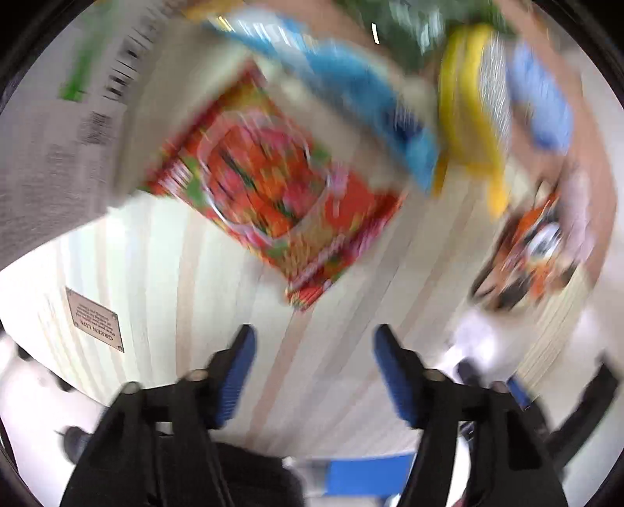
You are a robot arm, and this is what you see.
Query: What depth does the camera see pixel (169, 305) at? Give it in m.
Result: 0.146 m
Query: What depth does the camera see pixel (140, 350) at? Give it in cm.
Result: 16.2 cm
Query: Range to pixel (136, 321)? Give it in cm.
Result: 14.9 cm
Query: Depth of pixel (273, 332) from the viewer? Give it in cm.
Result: 16.5 cm
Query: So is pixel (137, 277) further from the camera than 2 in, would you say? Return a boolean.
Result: true
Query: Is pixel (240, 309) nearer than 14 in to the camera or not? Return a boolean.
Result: true
